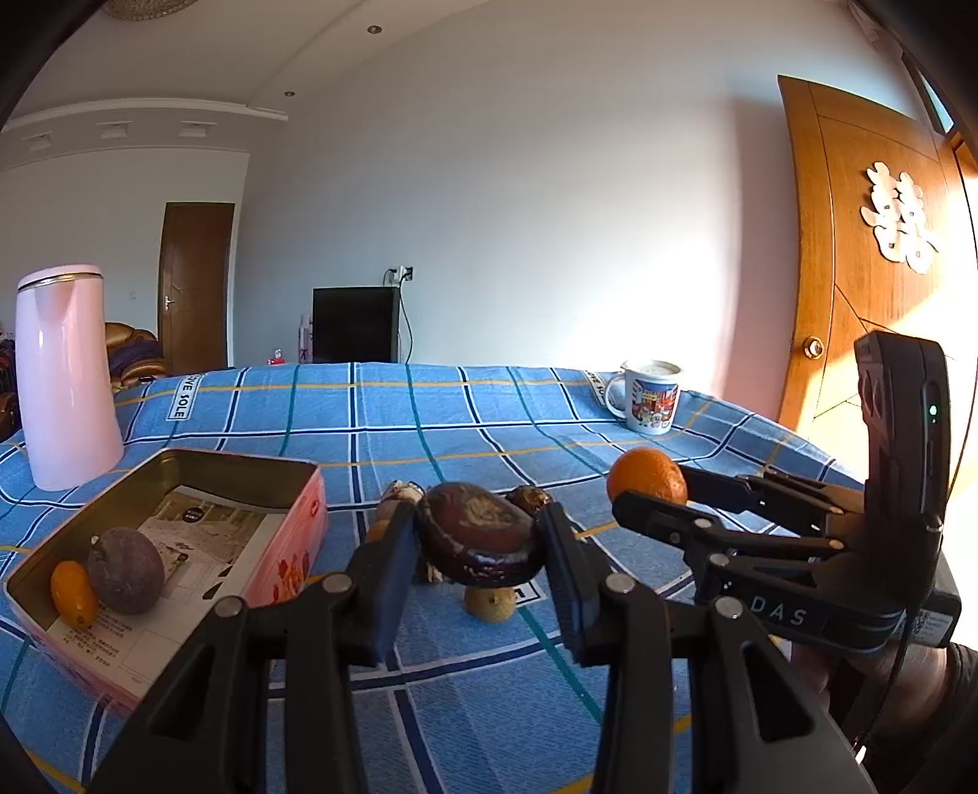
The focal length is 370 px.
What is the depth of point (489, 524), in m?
0.105
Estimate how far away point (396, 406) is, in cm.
46.1
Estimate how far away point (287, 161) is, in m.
2.434
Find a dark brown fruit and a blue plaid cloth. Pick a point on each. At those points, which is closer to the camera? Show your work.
Dark brown fruit: at (477, 539), depth ≈ 10.1 cm
Blue plaid cloth: at (474, 706), depth ≈ 12.5 cm
Depths: 10.1 < 12.5
Closer: dark brown fruit
